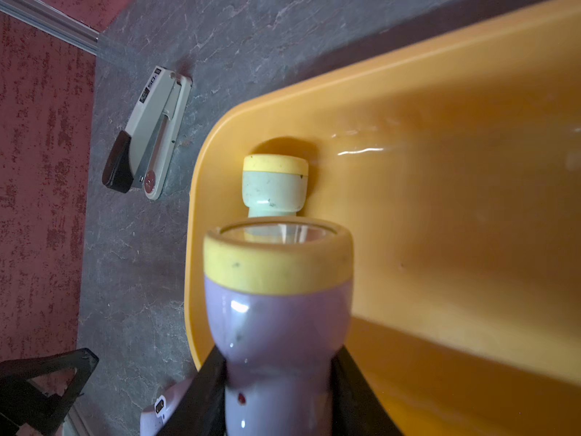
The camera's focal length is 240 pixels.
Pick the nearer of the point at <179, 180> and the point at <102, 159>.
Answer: the point at <179, 180>
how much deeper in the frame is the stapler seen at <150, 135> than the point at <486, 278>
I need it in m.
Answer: around 0.152 m
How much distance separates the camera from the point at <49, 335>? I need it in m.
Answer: around 0.497 m
